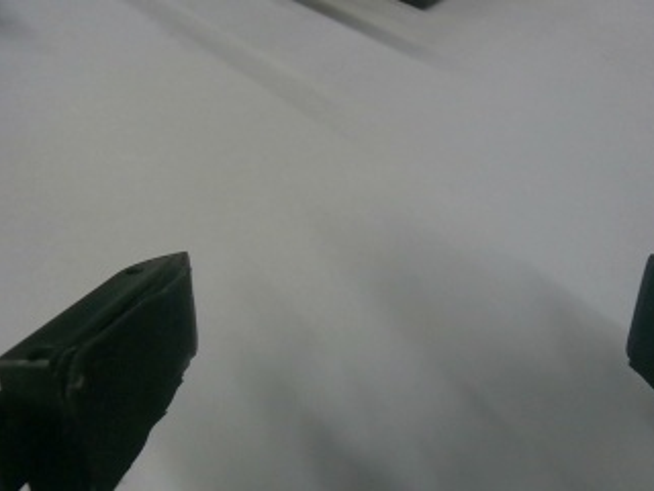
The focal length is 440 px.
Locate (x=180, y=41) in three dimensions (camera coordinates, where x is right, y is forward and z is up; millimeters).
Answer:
(-84, 266, 119)

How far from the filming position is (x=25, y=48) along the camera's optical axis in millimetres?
278

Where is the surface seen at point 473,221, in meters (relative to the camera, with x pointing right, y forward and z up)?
(0.056, 0.165, 0.009)

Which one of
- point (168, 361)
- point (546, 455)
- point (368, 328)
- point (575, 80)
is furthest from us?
point (575, 80)

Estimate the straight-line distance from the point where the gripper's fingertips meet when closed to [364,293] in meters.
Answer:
0.043

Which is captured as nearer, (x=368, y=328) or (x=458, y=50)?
(x=368, y=328)

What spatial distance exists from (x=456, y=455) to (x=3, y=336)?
154 mm

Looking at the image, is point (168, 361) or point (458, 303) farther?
point (458, 303)

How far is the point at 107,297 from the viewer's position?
0.073 meters

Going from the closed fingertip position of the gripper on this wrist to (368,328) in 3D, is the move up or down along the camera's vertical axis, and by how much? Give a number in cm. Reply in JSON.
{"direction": "down", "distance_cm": 1.9}

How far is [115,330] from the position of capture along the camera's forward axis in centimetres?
6.7

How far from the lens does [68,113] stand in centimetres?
23.5

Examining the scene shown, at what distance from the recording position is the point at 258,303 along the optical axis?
6.13 inches

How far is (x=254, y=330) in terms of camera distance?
0.150m

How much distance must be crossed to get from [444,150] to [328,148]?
2.01 inches

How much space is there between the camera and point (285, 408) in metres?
0.133

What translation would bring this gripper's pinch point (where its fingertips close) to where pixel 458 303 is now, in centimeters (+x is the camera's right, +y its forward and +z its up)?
(2.6, 3.5, -1.1)

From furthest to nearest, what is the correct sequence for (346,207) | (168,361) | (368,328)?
(346,207)
(368,328)
(168,361)

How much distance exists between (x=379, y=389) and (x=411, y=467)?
0.023 m

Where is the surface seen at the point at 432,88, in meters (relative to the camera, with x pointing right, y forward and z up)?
(0.052, 0.215, 0.077)

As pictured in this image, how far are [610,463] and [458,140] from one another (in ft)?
0.436

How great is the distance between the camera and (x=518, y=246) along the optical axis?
6.14 inches

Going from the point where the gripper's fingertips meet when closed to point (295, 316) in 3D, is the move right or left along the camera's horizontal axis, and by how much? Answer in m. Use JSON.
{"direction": "left", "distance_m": 0.029}

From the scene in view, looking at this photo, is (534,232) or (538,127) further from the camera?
(538,127)

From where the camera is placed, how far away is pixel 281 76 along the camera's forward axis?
0.234 metres

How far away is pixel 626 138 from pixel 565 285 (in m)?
0.085

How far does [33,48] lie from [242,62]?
5.21 inches
